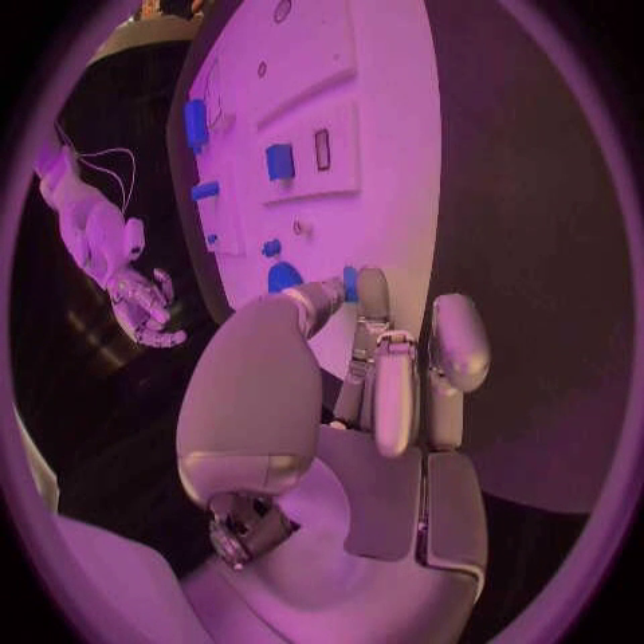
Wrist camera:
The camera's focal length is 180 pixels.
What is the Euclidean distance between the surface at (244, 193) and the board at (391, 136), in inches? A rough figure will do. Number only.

7

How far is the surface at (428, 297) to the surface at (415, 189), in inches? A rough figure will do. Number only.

2

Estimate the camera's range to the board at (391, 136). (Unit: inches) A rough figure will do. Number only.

3

